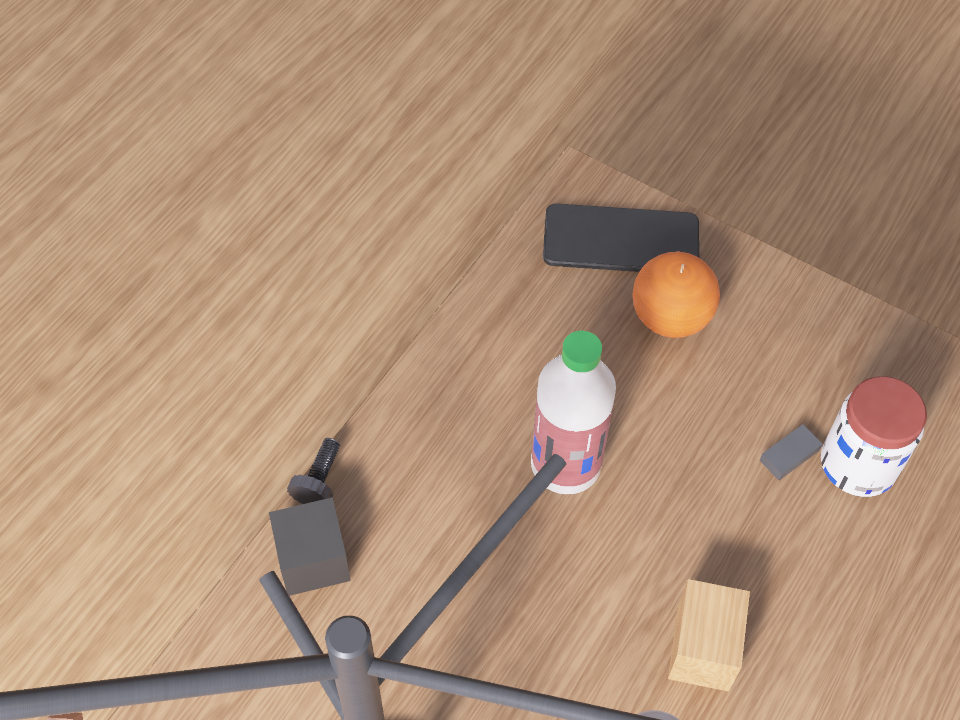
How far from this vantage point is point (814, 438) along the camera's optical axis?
1.198 meters

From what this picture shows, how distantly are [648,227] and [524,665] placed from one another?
45.8cm

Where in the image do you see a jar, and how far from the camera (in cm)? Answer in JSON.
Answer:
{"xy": [873, 436], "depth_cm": 110.1}

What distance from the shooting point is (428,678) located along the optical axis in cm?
67.6

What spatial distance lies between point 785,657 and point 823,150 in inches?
50.38

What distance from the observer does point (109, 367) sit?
6.468 feet

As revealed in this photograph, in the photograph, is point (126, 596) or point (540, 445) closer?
point (540, 445)

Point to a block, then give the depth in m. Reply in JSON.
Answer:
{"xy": [309, 546], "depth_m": 1.095}

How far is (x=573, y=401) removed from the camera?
41.71 inches

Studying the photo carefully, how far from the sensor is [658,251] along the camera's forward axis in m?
1.310

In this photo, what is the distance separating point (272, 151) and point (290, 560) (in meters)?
1.222

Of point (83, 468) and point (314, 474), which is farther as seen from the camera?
point (83, 468)

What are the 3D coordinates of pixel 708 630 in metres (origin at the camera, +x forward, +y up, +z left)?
(1.057, -0.211, -0.178)

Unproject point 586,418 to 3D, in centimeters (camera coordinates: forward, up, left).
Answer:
(106.9, -4.6, -8.4)

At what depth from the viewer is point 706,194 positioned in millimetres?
2152

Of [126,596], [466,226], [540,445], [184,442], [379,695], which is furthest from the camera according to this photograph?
[466,226]

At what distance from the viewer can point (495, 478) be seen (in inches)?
46.80

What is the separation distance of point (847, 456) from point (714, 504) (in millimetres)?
120

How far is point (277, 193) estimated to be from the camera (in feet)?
7.034
